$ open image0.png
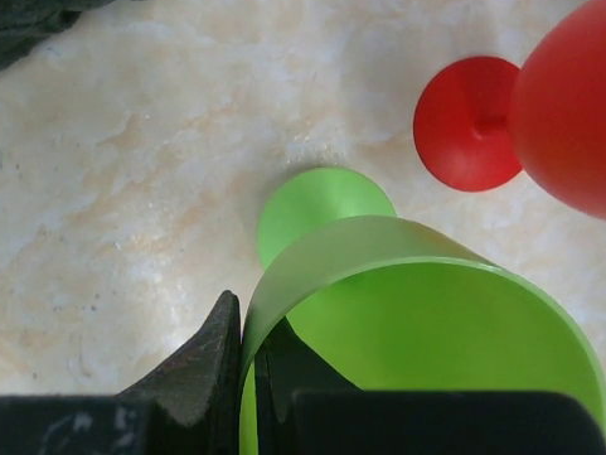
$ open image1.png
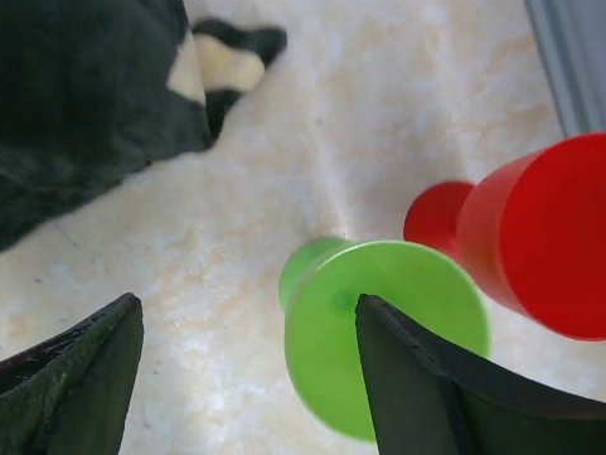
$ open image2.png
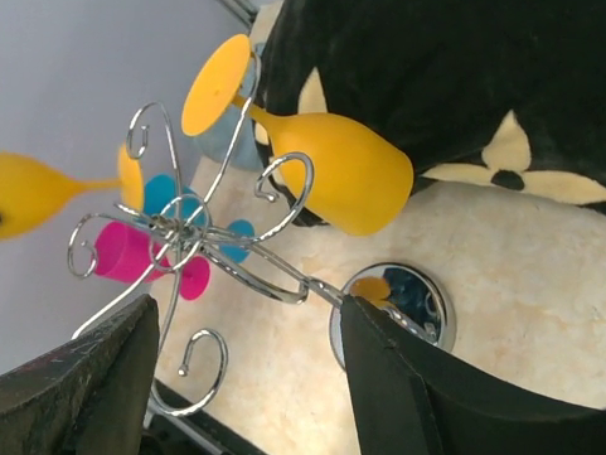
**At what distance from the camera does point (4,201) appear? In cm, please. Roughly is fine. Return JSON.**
{"result_cm": 39}

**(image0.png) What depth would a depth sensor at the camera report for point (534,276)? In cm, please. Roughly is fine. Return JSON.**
{"result_cm": 31}

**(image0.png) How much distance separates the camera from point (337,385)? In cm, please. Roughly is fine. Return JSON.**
{"result_cm": 8}

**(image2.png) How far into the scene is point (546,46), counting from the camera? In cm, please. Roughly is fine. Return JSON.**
{"result_cm": 37}

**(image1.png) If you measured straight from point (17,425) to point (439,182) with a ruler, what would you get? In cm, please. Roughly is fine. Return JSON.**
{"result_cm": 34}

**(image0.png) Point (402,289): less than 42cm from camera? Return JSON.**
{"result": true}

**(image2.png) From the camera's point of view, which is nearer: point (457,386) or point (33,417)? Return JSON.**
{"result": "point (33,417)"}

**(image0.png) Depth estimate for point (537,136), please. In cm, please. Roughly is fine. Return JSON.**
{"result_cm": 16}

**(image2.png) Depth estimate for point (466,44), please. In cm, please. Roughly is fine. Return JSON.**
{"result_cm": 41}

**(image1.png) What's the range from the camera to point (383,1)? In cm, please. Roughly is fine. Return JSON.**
{"result_cm": 37}

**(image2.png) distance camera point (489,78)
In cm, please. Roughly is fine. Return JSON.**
{"result_cm": 41}

